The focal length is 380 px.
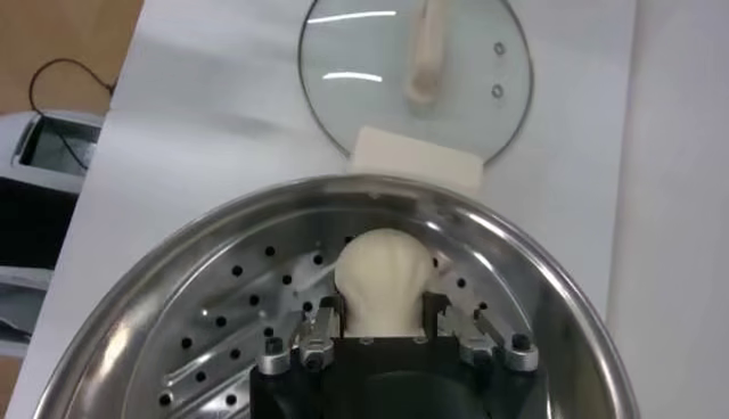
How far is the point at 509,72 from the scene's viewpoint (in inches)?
17.93

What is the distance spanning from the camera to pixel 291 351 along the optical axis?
154mm

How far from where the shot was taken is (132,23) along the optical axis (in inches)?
44.90

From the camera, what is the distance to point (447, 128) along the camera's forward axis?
0.438 metres

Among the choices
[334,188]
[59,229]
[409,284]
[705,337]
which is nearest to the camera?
[409,284]

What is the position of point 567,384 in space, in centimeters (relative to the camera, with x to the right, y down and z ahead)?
(13.0, 10.9, 24.1)

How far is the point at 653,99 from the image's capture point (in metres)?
0.472

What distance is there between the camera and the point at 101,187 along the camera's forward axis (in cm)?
39.4

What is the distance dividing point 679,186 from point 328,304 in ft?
1.588

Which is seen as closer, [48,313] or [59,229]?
[48,313]

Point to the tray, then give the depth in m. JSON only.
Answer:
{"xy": [218, 329], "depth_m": 0.258}

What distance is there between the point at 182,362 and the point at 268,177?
210 mm

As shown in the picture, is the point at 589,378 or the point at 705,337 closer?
the point at 589,378

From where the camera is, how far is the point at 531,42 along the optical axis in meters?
0.467

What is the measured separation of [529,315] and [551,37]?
39.0 centimetres

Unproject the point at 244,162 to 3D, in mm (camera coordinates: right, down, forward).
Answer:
(-134, -59, 409)

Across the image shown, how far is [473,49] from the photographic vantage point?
454 millimetres

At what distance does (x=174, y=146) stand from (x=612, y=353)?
435 millimetres
